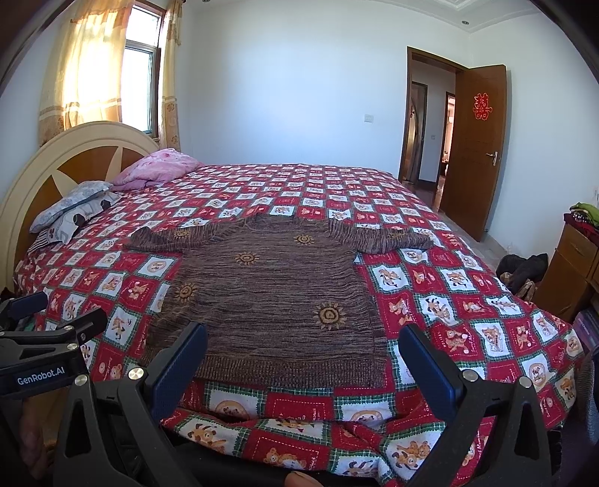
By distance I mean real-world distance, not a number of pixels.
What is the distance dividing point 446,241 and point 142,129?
2.32 m

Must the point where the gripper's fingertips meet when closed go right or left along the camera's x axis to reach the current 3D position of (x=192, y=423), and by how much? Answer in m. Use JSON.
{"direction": "left", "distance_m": 0.141}

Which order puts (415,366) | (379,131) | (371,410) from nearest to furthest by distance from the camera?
(415,366), (371,410), (379,131)

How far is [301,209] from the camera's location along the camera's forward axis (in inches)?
30.24

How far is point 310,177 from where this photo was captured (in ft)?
3.99

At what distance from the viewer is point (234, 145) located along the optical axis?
89.92 inches

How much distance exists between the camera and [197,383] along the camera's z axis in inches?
10.91

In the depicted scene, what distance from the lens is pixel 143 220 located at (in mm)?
734

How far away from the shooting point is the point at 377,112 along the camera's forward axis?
6.733 feet

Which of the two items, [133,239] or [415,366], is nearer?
[415,366]

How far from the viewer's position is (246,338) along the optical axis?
343 millimetres

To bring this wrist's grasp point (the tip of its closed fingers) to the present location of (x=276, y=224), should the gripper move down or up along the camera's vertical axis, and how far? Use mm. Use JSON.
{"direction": "up", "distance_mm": 133}

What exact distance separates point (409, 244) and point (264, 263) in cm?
36.1

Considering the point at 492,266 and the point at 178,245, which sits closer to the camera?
the point at 178,245

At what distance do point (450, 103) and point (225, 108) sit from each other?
13.222 feet

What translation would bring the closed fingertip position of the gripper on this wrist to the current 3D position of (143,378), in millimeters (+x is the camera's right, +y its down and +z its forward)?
(-60, 9, -67)

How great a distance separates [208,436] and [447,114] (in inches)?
197.45

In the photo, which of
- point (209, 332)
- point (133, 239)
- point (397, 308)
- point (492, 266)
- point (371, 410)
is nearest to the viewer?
point (371, 410)

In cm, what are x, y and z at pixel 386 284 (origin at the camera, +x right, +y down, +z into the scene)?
(17.0, 5.4, 44.1)

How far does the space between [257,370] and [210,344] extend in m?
0.09

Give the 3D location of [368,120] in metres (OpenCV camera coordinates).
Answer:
(0.717, -1.493, 2.111)

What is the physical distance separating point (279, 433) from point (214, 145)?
2725 mm

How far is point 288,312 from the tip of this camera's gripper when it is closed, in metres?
0.26

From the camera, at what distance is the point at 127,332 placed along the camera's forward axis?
316mm

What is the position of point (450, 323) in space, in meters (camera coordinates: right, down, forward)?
(0.278, 0.123, 0.354)

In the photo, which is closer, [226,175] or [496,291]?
[496,291]

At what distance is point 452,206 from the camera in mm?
2428
